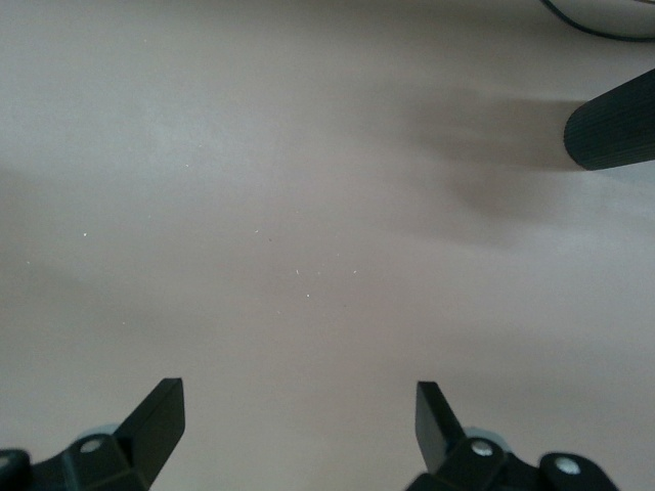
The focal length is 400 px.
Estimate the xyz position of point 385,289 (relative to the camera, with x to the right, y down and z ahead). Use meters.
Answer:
(0.081, 0.063, 0.582)

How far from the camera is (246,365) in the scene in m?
0.60

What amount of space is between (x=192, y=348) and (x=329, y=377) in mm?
213

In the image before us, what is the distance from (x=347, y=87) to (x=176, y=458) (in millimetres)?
627

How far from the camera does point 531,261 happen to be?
1.859 feet

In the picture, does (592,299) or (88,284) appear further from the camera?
(88,284)

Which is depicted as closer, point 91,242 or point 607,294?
point 607,294

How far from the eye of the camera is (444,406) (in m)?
0.13

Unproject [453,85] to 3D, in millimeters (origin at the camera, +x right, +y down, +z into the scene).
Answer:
(174, -228, 554)

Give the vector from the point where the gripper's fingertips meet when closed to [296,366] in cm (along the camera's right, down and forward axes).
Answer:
(-4.0, 12.1, 43.5)

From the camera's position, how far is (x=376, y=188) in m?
0.57

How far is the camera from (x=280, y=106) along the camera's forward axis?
571 mm

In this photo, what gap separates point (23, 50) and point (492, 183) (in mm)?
719

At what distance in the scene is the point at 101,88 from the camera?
0.58m

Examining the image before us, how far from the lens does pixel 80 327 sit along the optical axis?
615 millimetres

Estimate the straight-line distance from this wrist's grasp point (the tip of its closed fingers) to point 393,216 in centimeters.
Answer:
43.5

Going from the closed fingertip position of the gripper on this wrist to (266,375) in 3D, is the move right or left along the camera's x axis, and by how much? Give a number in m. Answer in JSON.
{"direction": "left", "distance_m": 0.086}

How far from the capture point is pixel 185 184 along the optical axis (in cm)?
58.8

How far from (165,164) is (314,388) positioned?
1.326 feet

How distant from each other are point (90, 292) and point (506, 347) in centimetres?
63.5

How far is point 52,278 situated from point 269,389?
14.93 inches

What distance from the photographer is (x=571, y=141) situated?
0.53 meters

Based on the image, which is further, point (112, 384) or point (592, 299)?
point (112, 384)

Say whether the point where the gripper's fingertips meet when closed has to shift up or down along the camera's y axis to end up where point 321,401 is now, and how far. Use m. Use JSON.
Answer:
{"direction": "down", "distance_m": 0.175}

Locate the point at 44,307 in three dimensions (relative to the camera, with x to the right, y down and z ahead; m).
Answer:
(-0.448, 0.095, 0.616)
